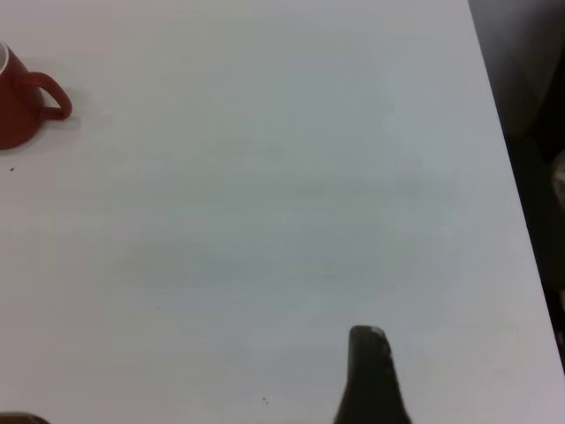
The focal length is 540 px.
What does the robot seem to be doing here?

It's hard to tell from this one photo, but the gripper is over a mostly empty table and isn't visibly holding anything.

how far between the spot at [279, 287] and the spot located at [17, 111]

Roughly 31.1 cm

how far is it the spot at [128, 223] to the spot at [249, 339]

Roughly 17.0 cm

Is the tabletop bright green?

No, the tabletop is a pale whitish grey.

Could you work out the distance between the spot at [184, 31] and the spot at [386, 280]?

Roughly 39.3 cm

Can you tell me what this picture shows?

It shows a mostly bare pale table from above, with part of a reddish-brown mug at the upper left, a dark gripper finger at the bottom, and a dark area beyond the table's right edge.

What is the distance between the camera and the spot located at [17, 111]?

Roughly 53.5 cm

